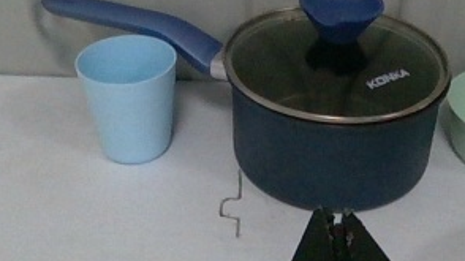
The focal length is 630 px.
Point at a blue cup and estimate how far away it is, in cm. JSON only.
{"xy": [128, 70], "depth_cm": 52.0}
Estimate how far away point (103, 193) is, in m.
0.482
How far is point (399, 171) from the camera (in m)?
0.457
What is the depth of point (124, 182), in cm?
49.3
